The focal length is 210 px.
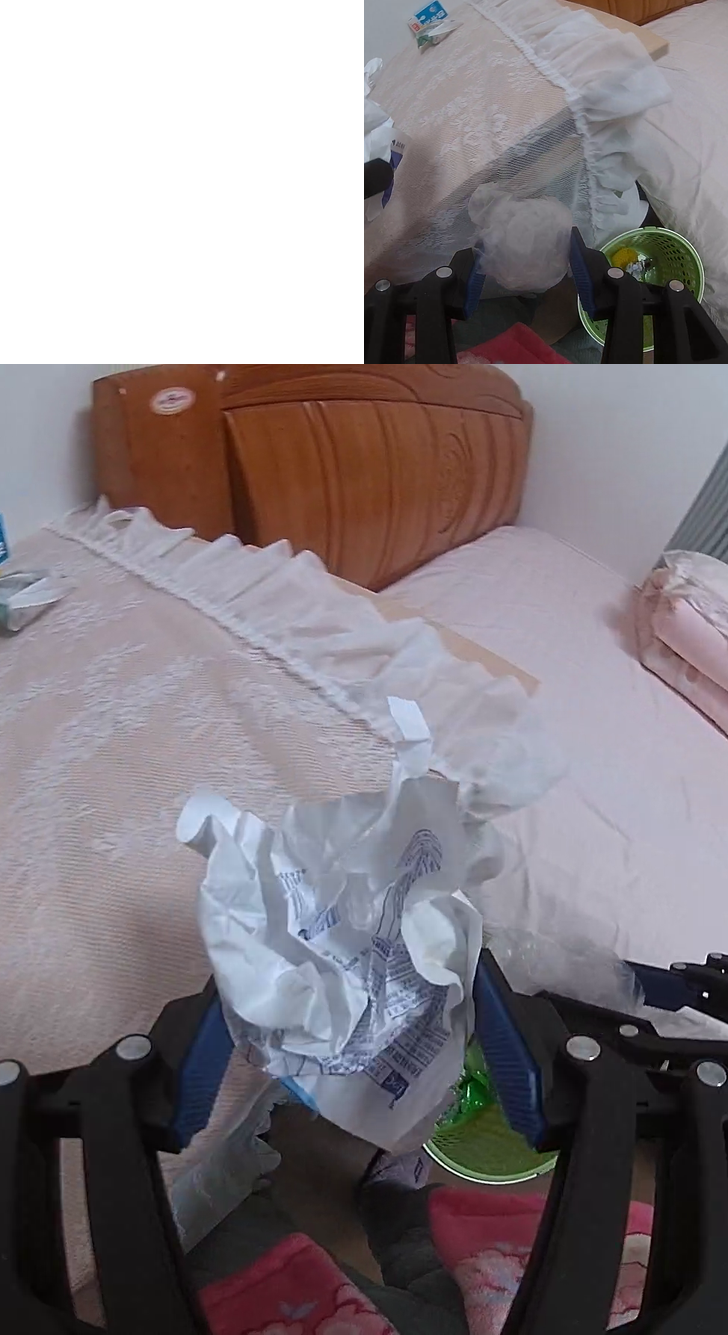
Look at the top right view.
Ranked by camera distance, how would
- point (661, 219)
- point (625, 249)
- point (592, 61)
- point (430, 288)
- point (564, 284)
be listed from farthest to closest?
point (564, 284), point (625, 249), point (661, 219), point (592, 61), point (430, 288)

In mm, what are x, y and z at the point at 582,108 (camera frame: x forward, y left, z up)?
(170, -32, 62)

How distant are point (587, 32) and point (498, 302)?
624 millimetres

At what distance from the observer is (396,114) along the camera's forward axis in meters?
0.269

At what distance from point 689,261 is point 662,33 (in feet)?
2.426

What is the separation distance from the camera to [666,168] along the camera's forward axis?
1.422 feet

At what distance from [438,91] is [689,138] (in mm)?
526

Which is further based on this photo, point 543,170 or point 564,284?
point 564,284

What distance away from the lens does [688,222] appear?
397 mm

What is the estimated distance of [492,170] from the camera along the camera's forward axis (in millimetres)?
176

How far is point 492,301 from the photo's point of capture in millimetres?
510

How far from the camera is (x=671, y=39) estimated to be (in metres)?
0.525

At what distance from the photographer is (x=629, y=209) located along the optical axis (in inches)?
19.54

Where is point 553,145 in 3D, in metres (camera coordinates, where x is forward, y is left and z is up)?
(0.189, -0.007, 0.033)

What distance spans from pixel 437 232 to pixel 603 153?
0.644ft

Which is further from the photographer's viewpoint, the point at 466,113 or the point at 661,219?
the point at 661,219

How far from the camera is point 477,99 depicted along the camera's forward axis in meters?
0.204

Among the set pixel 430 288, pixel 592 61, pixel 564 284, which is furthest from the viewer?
pixel 564 284

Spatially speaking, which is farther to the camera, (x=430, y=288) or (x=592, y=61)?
(x=592, y=61)

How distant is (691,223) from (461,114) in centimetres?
48.8

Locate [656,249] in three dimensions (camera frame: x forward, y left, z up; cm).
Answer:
(50.1, -30.5, -18.2)

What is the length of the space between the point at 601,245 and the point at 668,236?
0.469ft

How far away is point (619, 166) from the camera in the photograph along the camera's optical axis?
243 millimetres
